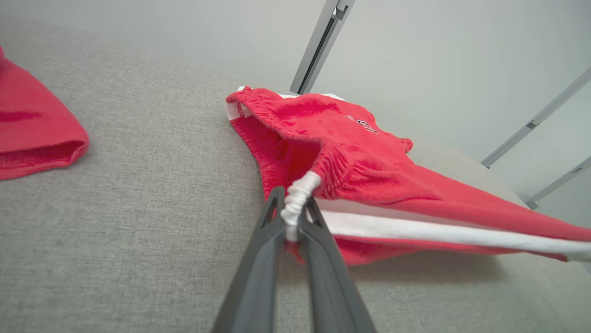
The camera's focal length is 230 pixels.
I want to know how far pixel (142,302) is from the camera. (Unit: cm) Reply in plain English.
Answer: The depth of pixel (142,302) is 11.2 cm.
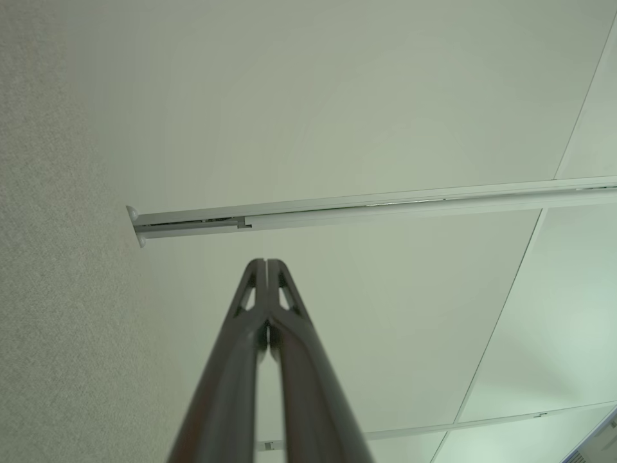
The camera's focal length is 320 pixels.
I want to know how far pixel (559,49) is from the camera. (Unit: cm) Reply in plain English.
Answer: The depth of pixel (559,49) is 68.7 cm.
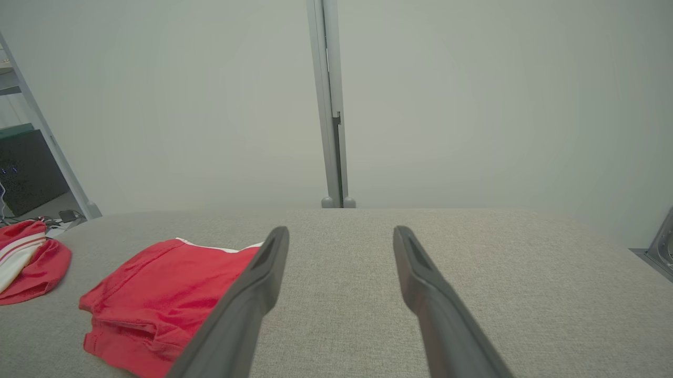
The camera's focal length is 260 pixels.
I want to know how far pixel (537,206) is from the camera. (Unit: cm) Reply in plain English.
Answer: The depth of pixel (537,206) is 75.4 cm.
